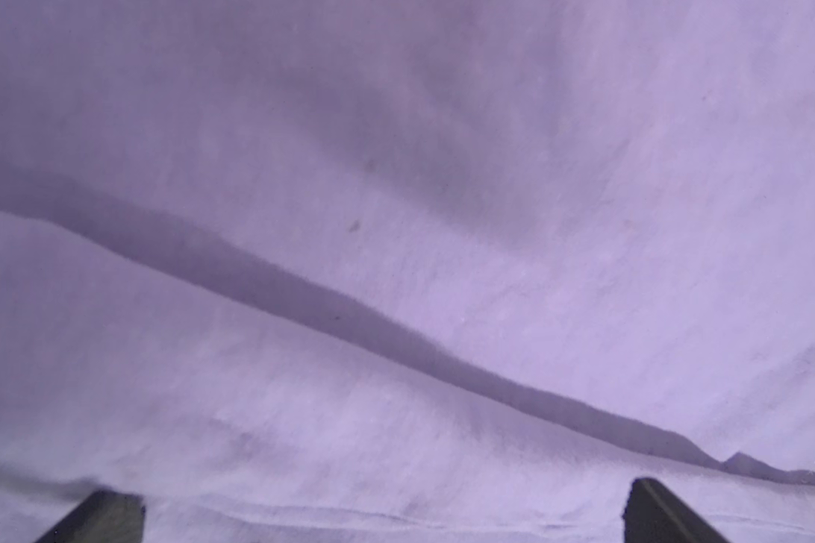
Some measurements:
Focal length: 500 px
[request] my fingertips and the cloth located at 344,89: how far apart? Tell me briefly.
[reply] The gap from the gripper tips to the cloth located at 344,89 is around 7.4 centimetres.
